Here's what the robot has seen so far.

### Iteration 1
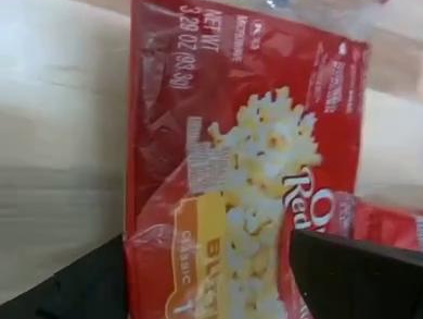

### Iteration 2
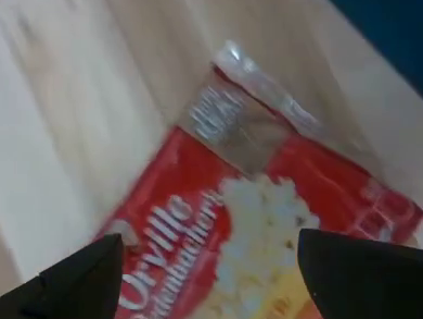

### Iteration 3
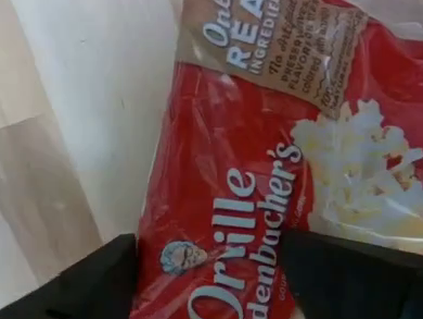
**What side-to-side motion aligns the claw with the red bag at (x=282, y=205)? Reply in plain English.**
Approximately 2.0 centimetres to the right.

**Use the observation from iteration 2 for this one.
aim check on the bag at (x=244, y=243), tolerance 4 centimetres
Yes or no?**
yes

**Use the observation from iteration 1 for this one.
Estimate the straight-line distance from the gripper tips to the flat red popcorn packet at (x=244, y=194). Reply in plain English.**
My estimate: 2.1 centimetres.

